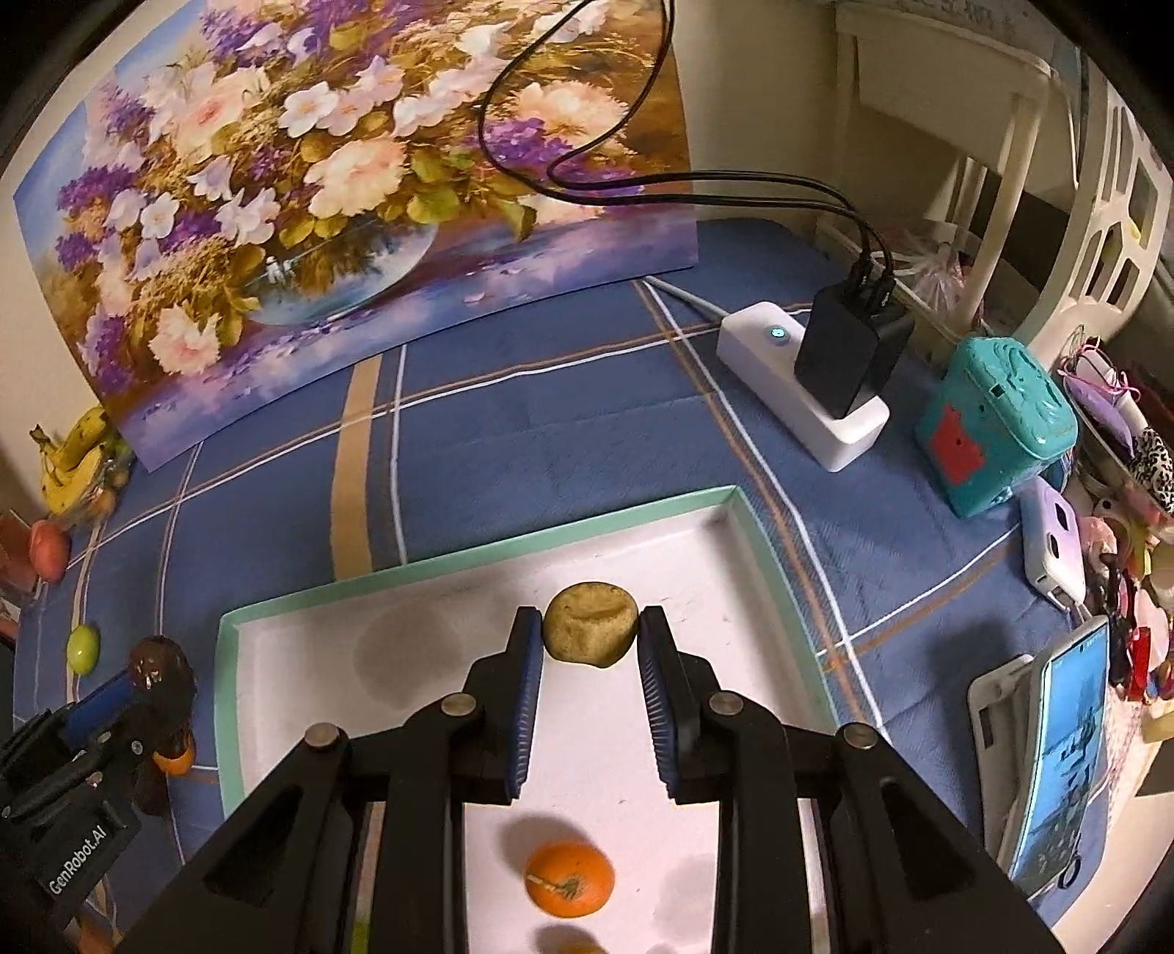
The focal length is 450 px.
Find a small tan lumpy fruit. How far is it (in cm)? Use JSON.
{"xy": [591, 624], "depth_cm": 11.0}
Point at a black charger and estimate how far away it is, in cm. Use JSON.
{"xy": [852, 346], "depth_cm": 17.3}
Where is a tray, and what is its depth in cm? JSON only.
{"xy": [294, 661], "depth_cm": 20.2}
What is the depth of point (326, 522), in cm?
24.0
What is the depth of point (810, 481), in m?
0.226
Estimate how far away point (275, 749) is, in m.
0.177
